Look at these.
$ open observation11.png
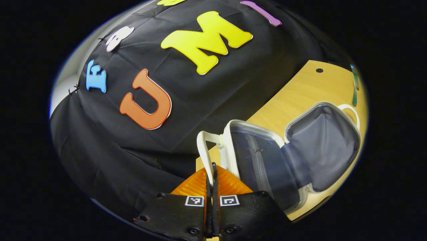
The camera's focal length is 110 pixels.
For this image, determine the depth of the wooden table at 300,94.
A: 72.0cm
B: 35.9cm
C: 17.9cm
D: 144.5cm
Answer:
B: 35.9cm
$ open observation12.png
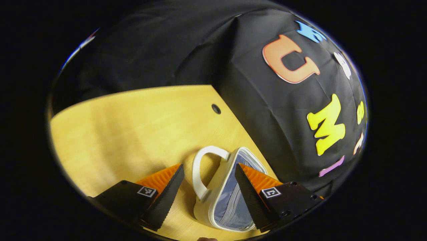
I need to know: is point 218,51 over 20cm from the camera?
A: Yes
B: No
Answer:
A: Yes
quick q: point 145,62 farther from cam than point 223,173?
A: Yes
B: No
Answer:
A: Yes
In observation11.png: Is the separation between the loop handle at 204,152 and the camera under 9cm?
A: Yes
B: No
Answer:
B: No
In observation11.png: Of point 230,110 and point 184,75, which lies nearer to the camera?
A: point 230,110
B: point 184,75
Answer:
B: point 184,75
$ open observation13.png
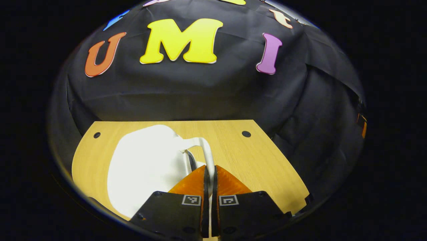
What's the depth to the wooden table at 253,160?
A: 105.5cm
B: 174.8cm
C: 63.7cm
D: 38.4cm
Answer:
D: 38.4cm
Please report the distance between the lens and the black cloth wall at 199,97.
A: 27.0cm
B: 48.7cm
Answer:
B: 48.7cm
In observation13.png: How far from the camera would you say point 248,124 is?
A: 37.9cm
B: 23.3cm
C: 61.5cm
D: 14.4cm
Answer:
C: 61.5cm
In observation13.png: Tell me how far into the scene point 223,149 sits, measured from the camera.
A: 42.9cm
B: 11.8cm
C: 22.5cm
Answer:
A: 42.9cm
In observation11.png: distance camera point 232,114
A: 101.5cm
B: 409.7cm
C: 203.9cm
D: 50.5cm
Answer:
D: 50.5cm
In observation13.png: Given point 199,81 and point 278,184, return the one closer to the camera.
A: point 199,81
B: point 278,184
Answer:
B: point 278,184
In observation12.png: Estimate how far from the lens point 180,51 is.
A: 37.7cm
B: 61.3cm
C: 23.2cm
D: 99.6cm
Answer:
A: 37.7cm
